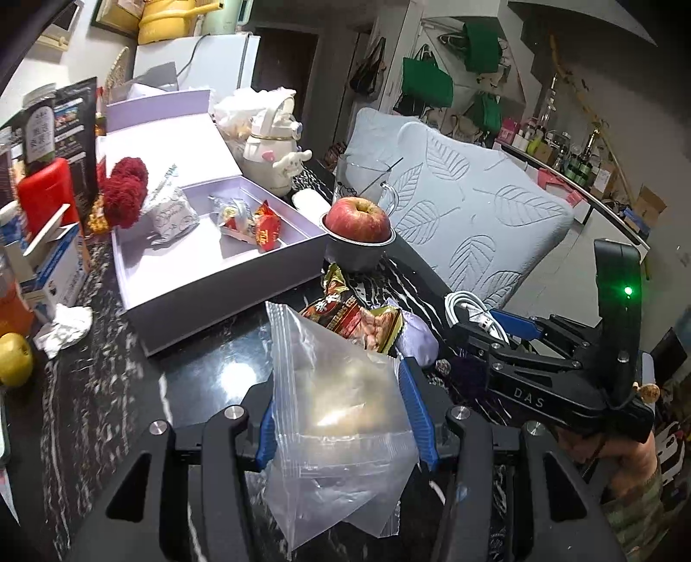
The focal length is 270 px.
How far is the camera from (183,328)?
0.207 m

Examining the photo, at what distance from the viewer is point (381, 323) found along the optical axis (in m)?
0.218

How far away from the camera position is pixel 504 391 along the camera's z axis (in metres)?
0.128

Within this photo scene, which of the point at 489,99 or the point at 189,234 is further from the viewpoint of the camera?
the point at 489,99

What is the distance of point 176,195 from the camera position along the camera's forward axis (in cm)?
28.1

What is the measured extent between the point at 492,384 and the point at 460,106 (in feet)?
8.435

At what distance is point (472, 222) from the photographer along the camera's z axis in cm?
45.5

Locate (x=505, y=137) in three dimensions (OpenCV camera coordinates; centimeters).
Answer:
(104.2, -100.0, 126.0)

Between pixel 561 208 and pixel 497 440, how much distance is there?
43.2 cm

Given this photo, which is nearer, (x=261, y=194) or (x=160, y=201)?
(x=160, y=201)

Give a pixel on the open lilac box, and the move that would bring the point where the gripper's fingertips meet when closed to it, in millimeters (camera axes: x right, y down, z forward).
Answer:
[207, 260], offset (-169, -75, 165)

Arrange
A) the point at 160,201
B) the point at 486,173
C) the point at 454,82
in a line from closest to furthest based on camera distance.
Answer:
1. the point at 160,201
2. the point at 486,173
3. the point at 454,82

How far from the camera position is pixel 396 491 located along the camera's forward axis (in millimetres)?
93

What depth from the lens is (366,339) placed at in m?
0.214

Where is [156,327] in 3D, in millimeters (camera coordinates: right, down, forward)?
(-159, 30, 182)

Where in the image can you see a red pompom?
(125, 190)

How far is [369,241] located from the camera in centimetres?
29.5

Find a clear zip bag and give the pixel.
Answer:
(332, 414)

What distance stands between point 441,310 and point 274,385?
0.911 feet

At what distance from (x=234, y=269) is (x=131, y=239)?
0.229 metres
